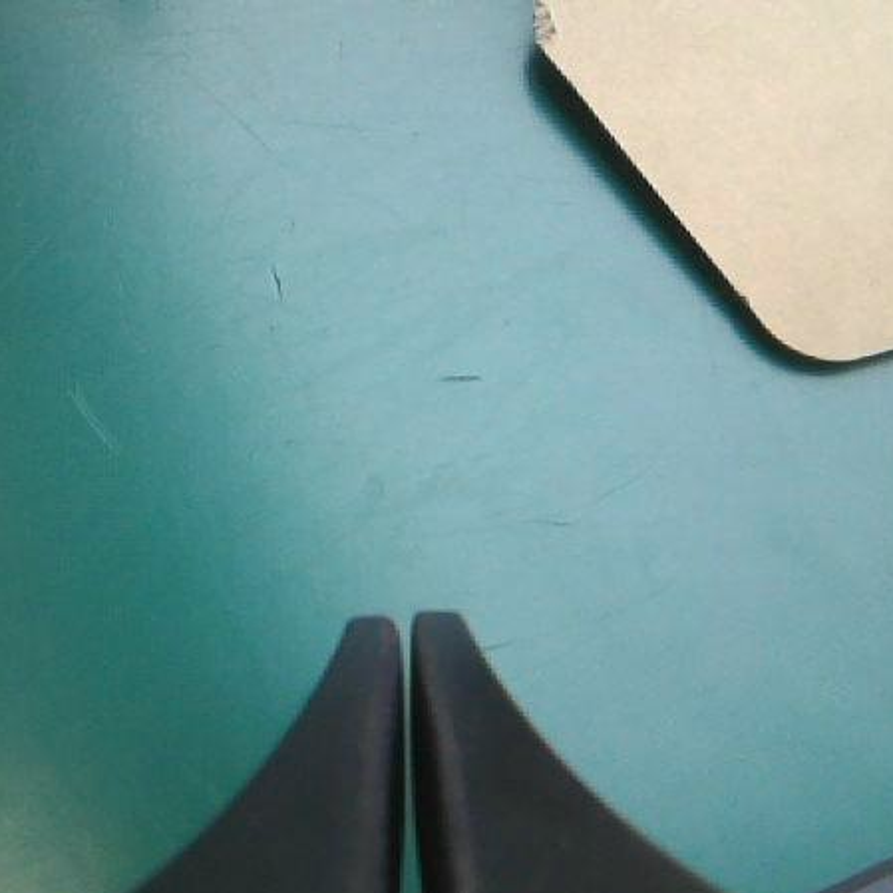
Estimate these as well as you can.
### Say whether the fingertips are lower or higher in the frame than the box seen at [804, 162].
lower

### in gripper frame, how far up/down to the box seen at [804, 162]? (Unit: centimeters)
up by 4.6 cm

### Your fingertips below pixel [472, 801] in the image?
no

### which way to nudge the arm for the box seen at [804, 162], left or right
right

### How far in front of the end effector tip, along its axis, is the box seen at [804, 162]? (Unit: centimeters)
15.8 cm

